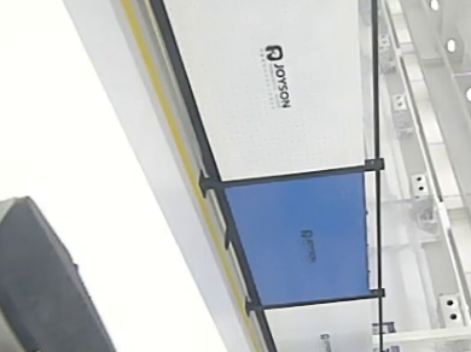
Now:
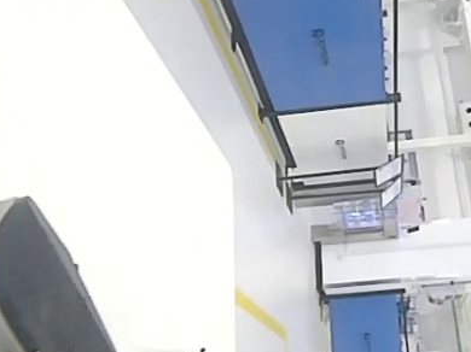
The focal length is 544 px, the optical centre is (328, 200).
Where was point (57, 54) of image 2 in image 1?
[129, 285]
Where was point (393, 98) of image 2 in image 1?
[377, 293]
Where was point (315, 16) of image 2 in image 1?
[305, 219]
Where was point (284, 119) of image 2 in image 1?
[270, 313]
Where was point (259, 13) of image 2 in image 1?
[252, 216]
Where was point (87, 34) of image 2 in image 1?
[149, 265]
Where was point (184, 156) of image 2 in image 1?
out of view
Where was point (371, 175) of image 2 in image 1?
out of view
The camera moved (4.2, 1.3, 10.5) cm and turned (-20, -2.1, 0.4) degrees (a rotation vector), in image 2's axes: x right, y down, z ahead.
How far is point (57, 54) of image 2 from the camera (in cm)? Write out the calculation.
Same point in image 1: (129, 285)
Lens distortion: small
Corrected for the turn = (129, 285) rotated by (20, 2.1, -0.4) degrees = (150, 95)
Disparity in x = 150 - 57 = 93 px
Pixels from centre = 150 - 328 = -178 px
Depth = (focal length × move right - pixels from centre × move ahead) / disparity = (544 × 4.2 - (-178) × 10.5) / 93 = (2284.8 - (-1869)) / 93 = 4153.8 / 93 = 44.7 cm
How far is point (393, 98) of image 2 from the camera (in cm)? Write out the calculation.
Same point in image 1: (377, 293)
Lens distortion: small
Corrected for the turn = (377, 293) rotated by (20, 2.1, -0.4) degrees = (397, 101)
Disparity in x = 397 - 393 = 4 px, too small to triangulate
Depth by eye ≈ 352.7 cm
